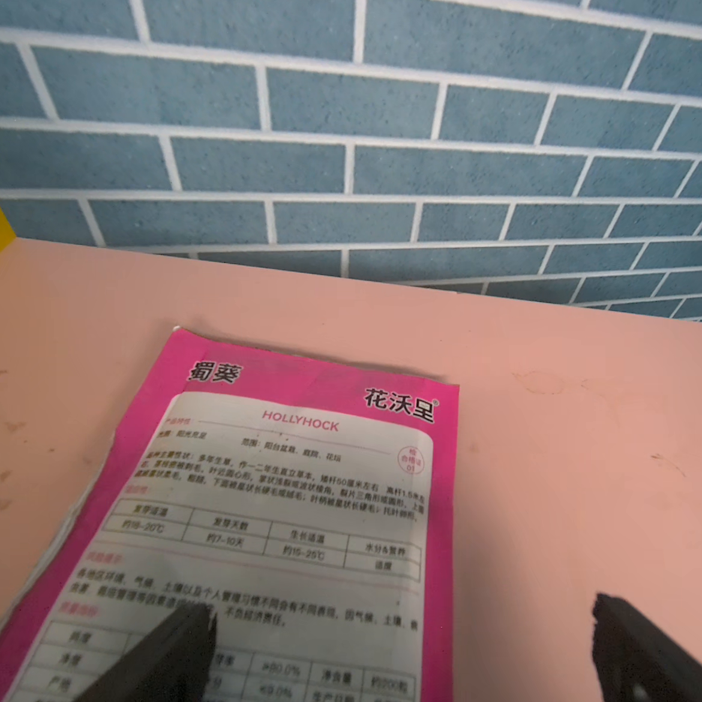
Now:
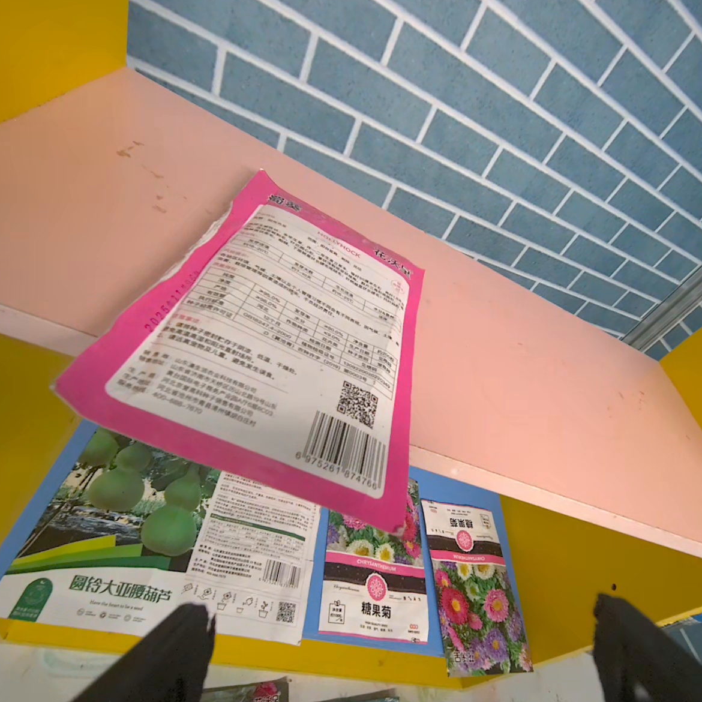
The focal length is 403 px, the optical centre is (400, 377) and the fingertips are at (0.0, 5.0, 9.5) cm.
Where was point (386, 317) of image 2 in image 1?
[390, 559]
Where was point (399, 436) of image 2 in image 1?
out of view
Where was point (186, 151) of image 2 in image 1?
[77, 342]
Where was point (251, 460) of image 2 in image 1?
out of view
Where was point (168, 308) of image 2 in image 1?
out of view
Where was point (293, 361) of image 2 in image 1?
out of view
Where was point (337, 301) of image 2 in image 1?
[292, 575]
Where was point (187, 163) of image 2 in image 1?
[72, 367]
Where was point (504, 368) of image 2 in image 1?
[640, 543]
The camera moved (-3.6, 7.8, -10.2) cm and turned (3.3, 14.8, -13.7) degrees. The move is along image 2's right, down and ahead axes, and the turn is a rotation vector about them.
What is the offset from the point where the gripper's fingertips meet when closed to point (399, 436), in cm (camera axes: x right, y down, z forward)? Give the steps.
In image 1: out of view, so can't triangulate
Estimated depth ≈ 16.7 cm
Right of the camera ≈ -0.1 cm
Down from the camera ≈ 2.3 cm
Offset = (right, down, depth) - fingertips = (-0.1, 2.3, 16.7) - (0.0, 5.0, 9.5) = (-0.1, -2.7, 7.2) cm
Is that point where the fingertips would close? no
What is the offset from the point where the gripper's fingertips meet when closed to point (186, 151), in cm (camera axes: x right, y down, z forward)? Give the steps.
In image 1: (77, 342)
Lens distortion: small
Corrected for the turn = (77, 342) rotated by (-3.3, -14.8, 13.7) degrees = (-116, 246)
Disparity in x = -116 - 186 = -302 px
Pixels from centre = -116 - 400 = -516 px
Depth = (focal length × move right - pixels from centre × move ahead) / disparity = (403 × (-3.6) - (-516) × (-10.2)) / (-302) = (-1450.8 - 5263.2) / (-302) = -6714 / (-302) = 22.2 cm
Right of the camera ≈ -11.8 cm
Down from the camera ≈ -11.7 cm
Offset = (right, down, depth) - fingertips = (-11.8, -11.7, 22.2) - (0.0, 5.0, 9.5) = (-11.8, -16.7, 12.7) cm
Is that point where the fingertips would close? no
